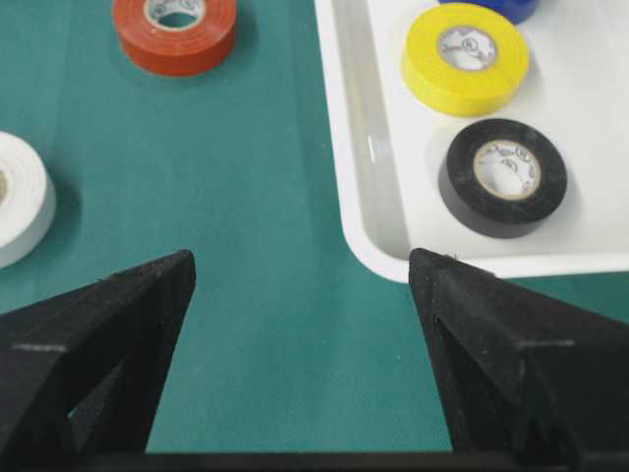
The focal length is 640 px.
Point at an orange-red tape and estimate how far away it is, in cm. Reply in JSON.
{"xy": [175, 33], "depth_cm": 37.3}
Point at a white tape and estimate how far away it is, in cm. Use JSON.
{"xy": [20, 210], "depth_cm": 31.5}
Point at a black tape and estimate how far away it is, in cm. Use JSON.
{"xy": [503, 177], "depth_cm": 35.8}
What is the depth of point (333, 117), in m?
0.325
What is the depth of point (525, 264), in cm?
29.7
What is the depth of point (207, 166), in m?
0.356
